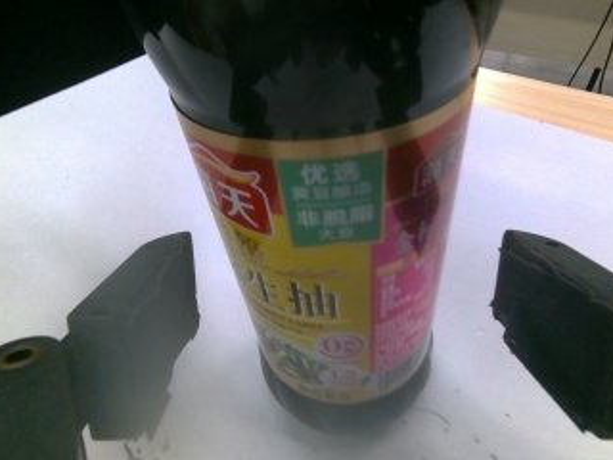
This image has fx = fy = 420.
Input: distance camera pixel (303, 303)
Measure in inches. Just the number.
Output: 3.8
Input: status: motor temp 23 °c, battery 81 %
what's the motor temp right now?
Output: 23 °c
Input: What's the camera depth reading for pixel (472, 188)? Measure in inches. Just the number.
Output: 9.7
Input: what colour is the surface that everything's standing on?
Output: the surface is white.
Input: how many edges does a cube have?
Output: 12 edges
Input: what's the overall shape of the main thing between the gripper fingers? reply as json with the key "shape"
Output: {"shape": "cylinder"}
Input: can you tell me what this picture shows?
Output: a dark bottle with a colourful label in chinese stands on a white surface between two dark gripper fingers.
Input: Tell me how far into the scene the label at pixel (324, 259) sits, measured from the camera. Measure in inches. Just the number.
Output: 3.3
